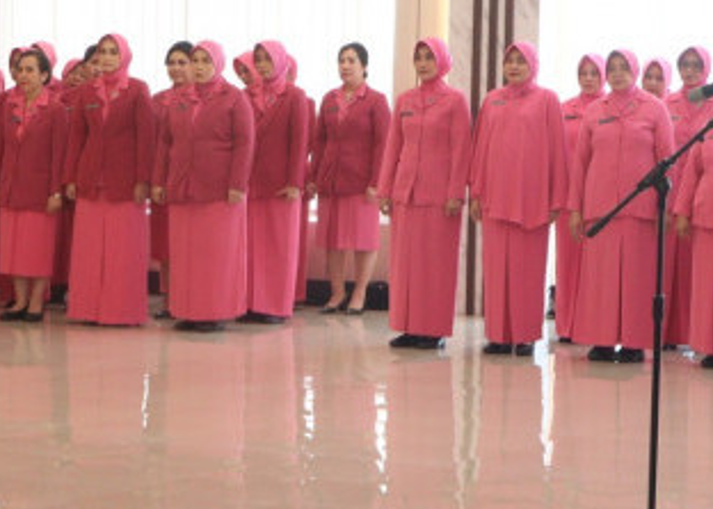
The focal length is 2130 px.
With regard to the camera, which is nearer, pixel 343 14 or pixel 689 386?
pixel 689 386

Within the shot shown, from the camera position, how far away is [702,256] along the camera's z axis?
11295 millimetres

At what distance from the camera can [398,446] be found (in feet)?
27.0

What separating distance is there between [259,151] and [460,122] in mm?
1749

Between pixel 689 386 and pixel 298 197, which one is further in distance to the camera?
pixel 298 197

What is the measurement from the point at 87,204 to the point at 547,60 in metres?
3.24

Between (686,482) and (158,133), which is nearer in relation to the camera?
(686,482)

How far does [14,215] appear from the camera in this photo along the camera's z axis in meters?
13.0

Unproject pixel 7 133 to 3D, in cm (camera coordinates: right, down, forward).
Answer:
(-215, -75, 1305)

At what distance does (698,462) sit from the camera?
8.04 metres

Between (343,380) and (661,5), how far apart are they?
4.81m

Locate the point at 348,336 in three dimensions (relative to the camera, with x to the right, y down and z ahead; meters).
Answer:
(-0.05, 0.48, 12.35)

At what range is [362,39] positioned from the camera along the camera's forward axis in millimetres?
14592

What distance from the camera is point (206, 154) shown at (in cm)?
1241

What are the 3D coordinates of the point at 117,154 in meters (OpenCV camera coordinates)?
(-1.42, -0.60, 12.60)

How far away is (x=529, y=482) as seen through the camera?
24.6 ft

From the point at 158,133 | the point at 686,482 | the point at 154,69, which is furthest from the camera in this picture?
the point at 154,69

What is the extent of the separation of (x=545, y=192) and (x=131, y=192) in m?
2.59

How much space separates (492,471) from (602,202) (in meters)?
3.87

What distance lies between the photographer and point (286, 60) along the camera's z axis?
13563 mm

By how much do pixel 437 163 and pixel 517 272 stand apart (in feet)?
2.56

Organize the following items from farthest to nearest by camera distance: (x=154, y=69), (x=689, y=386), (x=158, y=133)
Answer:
1. (x=154, y=69)
2. (x=158, y=133)
3. (x=689, y=386)

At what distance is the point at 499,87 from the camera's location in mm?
12574
